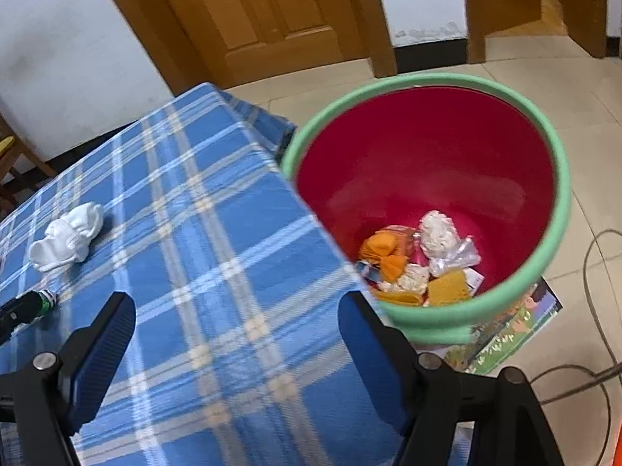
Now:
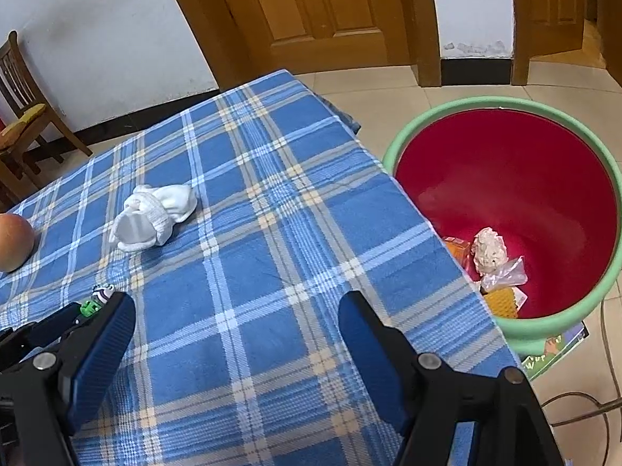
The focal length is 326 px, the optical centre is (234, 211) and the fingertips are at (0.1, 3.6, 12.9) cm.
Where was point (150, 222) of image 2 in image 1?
[64, 243]
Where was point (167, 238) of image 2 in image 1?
[85, 255]
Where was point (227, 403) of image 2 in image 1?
[125, 395]
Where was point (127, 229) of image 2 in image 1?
[40, 253]
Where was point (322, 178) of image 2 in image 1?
[215, 185]
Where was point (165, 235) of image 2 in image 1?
[83, 253]
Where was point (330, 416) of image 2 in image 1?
[204, 407]
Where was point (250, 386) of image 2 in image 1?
[143, 379]
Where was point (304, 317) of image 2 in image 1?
[186, 316]
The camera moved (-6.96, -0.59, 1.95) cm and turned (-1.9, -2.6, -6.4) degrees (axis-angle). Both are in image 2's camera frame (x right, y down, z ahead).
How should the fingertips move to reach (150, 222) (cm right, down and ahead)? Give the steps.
In image 1: (64, 243)
Lens distortion: too large to triangulate
Depth by eye ≈ 24.1 cm
Right of the camera ≈ -6.4 cm
Down from the camera ≈ 0.8 cm
From the fingertips = (right, down, depth) - fingertips = (-6.4, 0.8, 24.1) - (0.1, 3.6, 12.9) = (-6.5, -2.8, 11.2) cm
Would the fingertips close on that exact spot? no
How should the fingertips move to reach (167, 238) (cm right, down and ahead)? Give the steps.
In image 1: (85, 255)
Lens distortion: too large to triangulate
Depth by eye ≈ 25.8 cm
Right of the camera ≈ -5.5 cm
Down from the camera ≈ 2.2 cm
From the fingertips = (right, down, depth) - fingertips = (-5.5, 2.2, 25.8) - (0.1, 3.6, 12.9) = (-5.6, -1.4, 12.9) cm
Would the fingertips close on that exact spot? no
